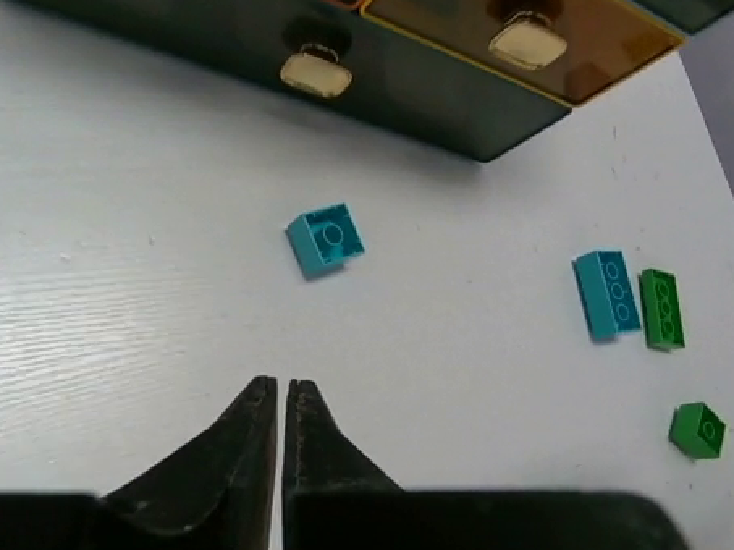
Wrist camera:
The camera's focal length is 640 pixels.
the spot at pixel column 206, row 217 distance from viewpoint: 34.5 centimeters.
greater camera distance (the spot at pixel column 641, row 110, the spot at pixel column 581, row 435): The spot at pixel column 641, row 110.
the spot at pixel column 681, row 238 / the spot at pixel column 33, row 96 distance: 54.5 centimeters.
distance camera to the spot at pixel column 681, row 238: 60.8 centimeters.
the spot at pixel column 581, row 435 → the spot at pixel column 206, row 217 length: 30.2 centimeters.
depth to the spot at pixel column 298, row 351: 35.2 centimeters.
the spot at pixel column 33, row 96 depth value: 31.1 centimeters.
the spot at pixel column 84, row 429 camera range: 27.7 centimeters.
